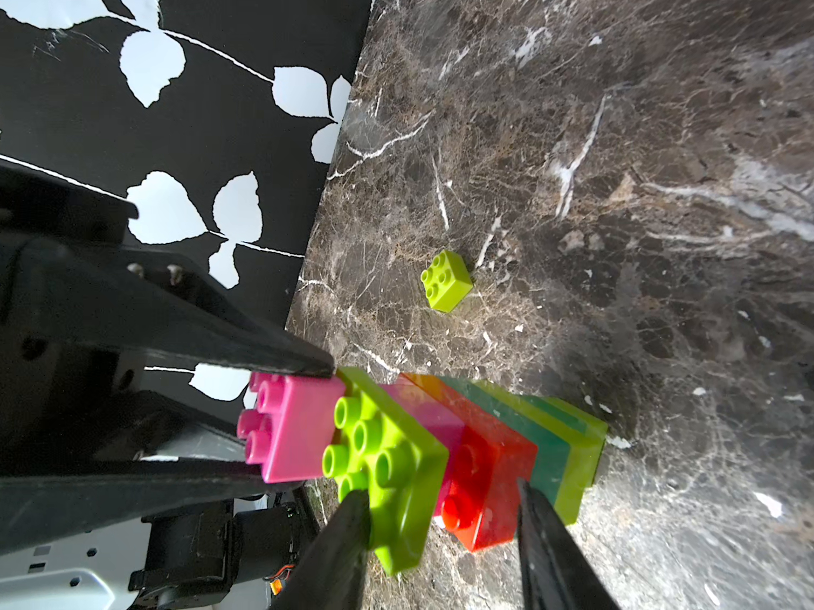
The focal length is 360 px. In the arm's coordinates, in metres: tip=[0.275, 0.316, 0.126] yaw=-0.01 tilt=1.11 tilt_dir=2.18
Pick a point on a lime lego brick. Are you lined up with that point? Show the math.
Lime lego brick: at (386, 456)
Spot straight below the gripper: (443, 502)
Offset right in the image ~ -0.010 m
Offset up in the image ~ 0.010 m
Image right, in the arm's axes = (cos(yaw), sin(yaw)) = (cos(-0.01), sin(-0.01)) = (1.000, -0.010)
Image up, in the arm's axes = (-sin(yaw), cos(yaw)) = (0.010, 1.000)
Move = offset right * image right + offset up * image up = -0.010 * (1.000, -0.010) + 0.010 * (0.010, 1.000) = (-0.010, 0.010) m
New position = tip + move = (0.275, 0.316) + (-0.010, 0.010) = (0.265, 0.326) m
Length of the move = sqrt((-0.010)**2 + 0.010**2) = 0.014 m
Lined up (within 0.02 m)? 0.014 < 0.02, so yes
